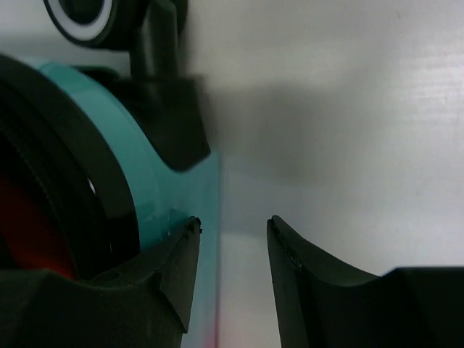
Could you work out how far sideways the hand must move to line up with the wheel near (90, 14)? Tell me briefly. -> From here, 5.8 centimetres left.
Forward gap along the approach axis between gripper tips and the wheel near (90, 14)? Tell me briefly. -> The wheel near (90, 14): 5.3 centimetres.
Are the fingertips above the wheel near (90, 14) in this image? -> No.
